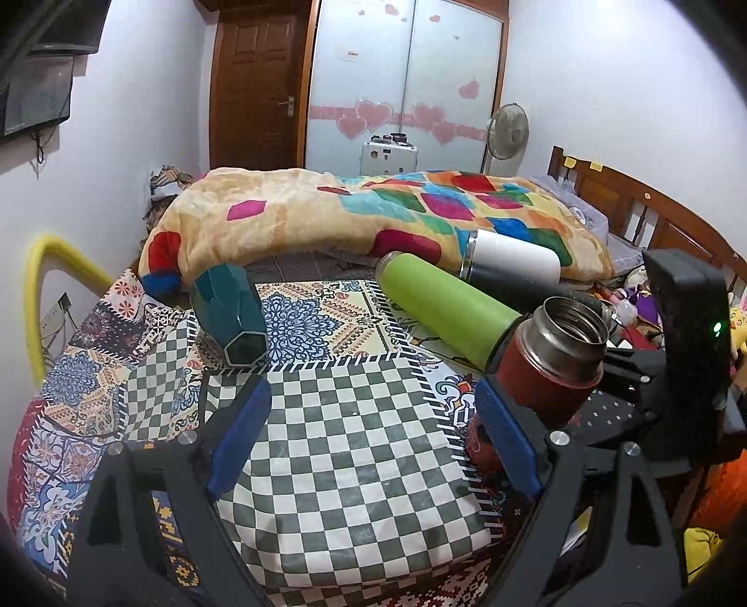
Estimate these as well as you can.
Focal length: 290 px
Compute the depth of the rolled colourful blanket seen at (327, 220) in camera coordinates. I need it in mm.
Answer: approximately 551 millimetres
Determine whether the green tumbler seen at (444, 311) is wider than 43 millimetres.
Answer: yes
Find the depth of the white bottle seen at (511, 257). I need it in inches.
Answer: approximately 13.4 inches
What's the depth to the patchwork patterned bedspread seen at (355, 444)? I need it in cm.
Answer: approximately 19.2 centimetres
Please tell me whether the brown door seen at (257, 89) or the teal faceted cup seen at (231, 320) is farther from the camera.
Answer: the brown door
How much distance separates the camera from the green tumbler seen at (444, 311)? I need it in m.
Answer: approximately 0.269 metres
